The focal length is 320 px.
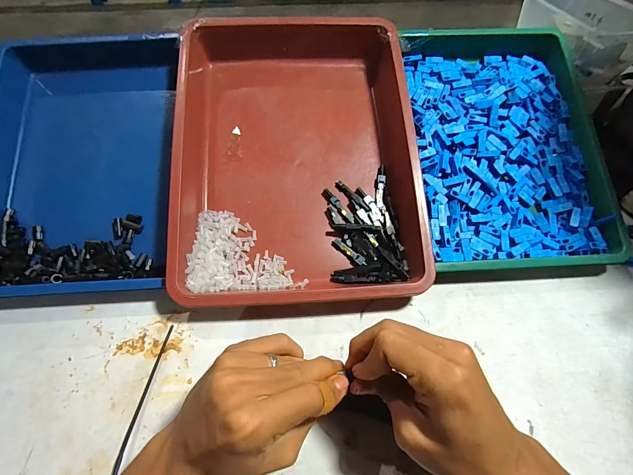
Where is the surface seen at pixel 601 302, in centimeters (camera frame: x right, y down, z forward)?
(30.8, 7.1, 35.3)

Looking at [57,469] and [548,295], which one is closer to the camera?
[57,469]

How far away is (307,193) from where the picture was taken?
389 millimetres

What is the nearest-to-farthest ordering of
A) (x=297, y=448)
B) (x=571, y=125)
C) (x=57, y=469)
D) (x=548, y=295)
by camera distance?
1. (x=297, y=448)
2. (x=57, y=469)
3. (x=548, y=295)
4. (x=571, y=125)

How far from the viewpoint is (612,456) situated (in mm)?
262

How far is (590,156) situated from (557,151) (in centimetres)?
3.3

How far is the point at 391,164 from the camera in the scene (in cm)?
39.4

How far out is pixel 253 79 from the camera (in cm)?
42.9

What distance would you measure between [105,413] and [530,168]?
52.7 cm

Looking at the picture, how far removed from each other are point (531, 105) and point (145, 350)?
542mm

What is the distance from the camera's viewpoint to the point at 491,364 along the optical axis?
307 mm

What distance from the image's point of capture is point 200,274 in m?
0.321

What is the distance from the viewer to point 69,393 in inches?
10.79

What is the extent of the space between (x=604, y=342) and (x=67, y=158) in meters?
0.632

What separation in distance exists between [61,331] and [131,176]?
0.190 metres

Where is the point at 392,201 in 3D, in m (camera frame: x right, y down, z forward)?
(0.090, -0.043, 0.384)

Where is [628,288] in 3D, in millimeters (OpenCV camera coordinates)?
(349, 57, 368)

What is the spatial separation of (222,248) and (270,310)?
0.089m

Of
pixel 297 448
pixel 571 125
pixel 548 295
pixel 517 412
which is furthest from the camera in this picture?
pixel 571 125

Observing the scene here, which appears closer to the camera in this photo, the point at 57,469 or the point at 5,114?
the point at 57,469

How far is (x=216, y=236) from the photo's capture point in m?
0.355

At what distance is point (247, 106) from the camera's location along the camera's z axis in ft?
1.366

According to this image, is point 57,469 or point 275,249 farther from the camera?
point 275,249
